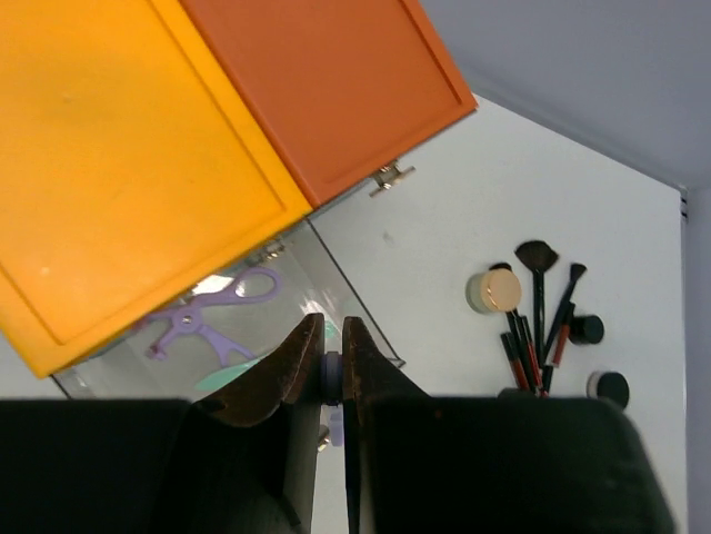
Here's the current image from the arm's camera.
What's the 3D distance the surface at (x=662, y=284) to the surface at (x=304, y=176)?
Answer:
0.776 meters
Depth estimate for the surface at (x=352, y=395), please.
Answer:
0.090 meters
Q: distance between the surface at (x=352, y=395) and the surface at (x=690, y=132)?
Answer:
0.869 meters
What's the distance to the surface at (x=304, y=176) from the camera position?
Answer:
0.261 meters
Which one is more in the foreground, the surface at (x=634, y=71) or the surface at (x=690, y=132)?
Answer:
The surface at (x=634, y=71)
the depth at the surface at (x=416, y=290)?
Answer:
0.556 meters
